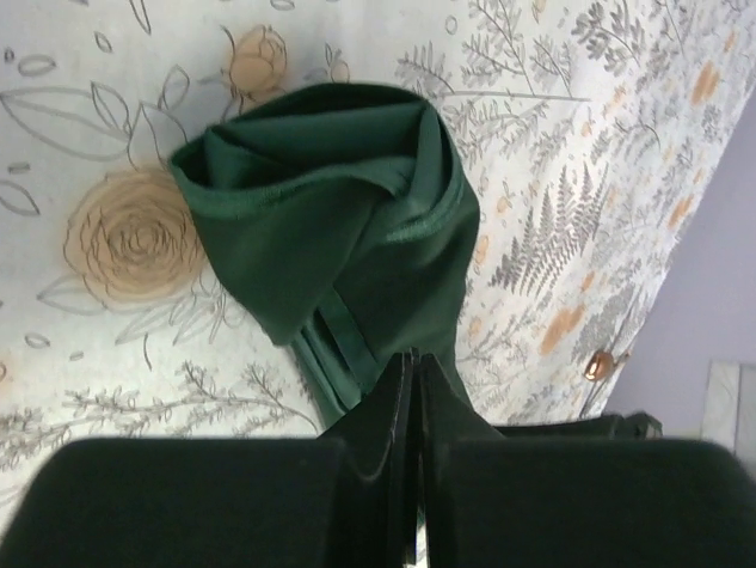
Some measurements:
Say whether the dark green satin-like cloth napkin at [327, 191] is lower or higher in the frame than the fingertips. The dark green satin-like cloth napkin at [327, 191] is higher in the frame.
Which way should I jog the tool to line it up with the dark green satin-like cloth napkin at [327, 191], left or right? Left.
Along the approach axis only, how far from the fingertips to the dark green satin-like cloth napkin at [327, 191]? Close to 2.0 centimeters.
